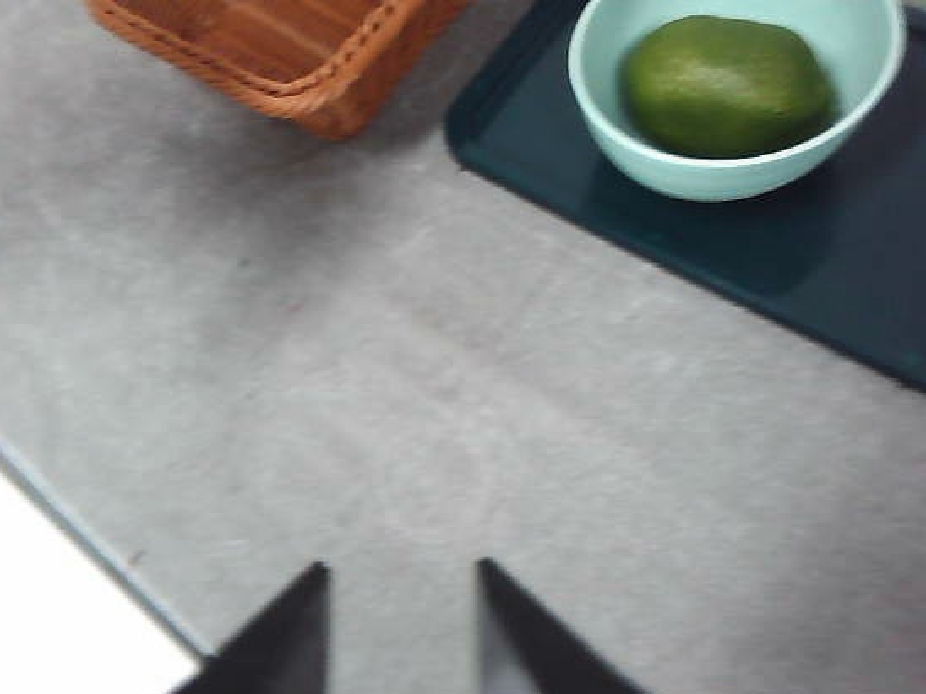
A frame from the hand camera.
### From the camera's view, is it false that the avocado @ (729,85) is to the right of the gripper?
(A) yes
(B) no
(B)

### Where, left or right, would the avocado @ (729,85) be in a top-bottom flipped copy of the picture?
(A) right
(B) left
(A)

